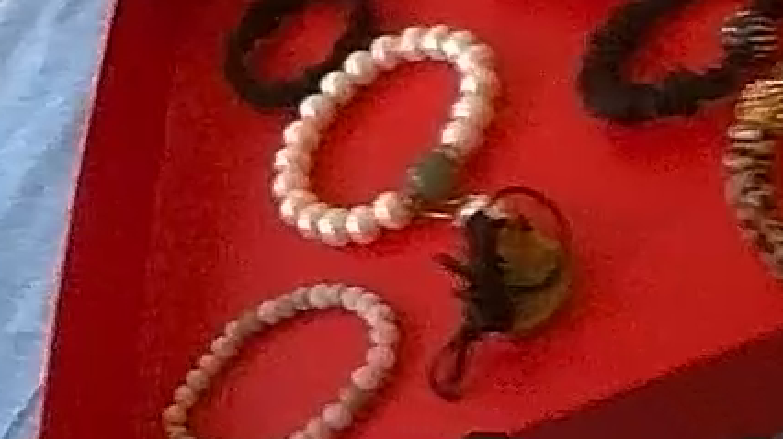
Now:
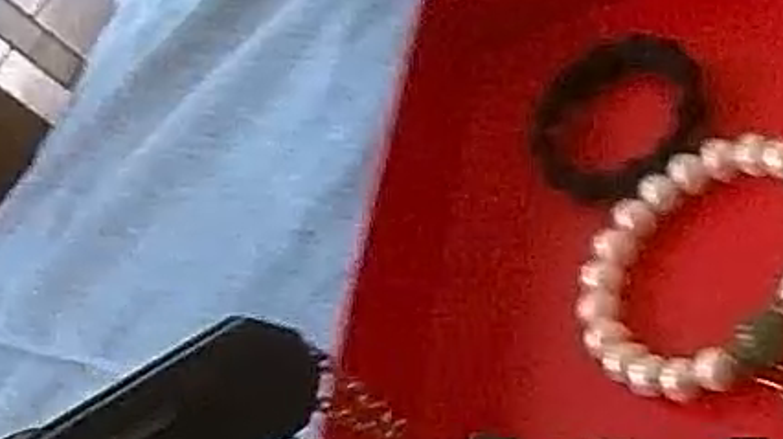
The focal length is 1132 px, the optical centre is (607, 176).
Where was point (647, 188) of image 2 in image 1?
[327, 84]
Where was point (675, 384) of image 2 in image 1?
[358, 229]
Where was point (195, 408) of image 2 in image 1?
moved
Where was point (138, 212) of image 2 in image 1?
out of view
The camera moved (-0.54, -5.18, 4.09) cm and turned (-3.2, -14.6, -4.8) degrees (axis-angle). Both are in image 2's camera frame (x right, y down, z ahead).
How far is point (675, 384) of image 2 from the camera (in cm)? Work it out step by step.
In image 1: (358, 229)
Lens distortion: small
Without the rotation = (358, 229) rotated by (3.2, 14.6, 4.8) degrees = (649, 156)
Parallax in y = 156 - 384 = -228 px
Pixels from centre = 156 - 176 = -20 px
Depth = (focal length * move down - pixels from centre * move ahead) / parallax = (1132 * (-5.18) - (-20) * 4.09) / (-228) = (-5863.76 - (-81.8)) / (-228) = -5781.96 / (-228) = 25.4 cm
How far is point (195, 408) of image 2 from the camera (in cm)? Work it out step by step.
In image 1: it moved, so can't triangulate
Estimated depth: about 15.1 cm
